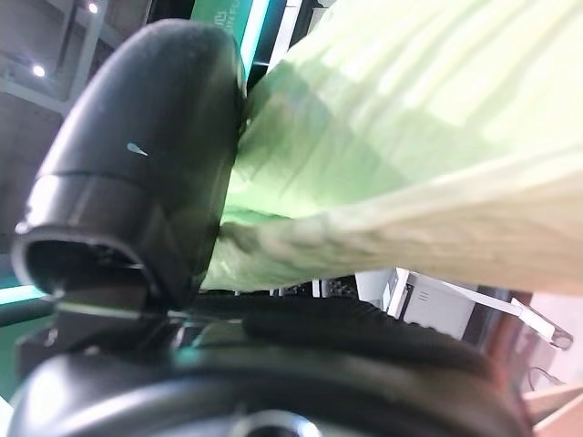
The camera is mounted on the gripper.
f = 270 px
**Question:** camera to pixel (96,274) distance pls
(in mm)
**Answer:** 55

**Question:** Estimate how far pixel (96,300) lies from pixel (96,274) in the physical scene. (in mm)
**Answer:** 6

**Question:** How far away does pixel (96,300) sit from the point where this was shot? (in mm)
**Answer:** 53

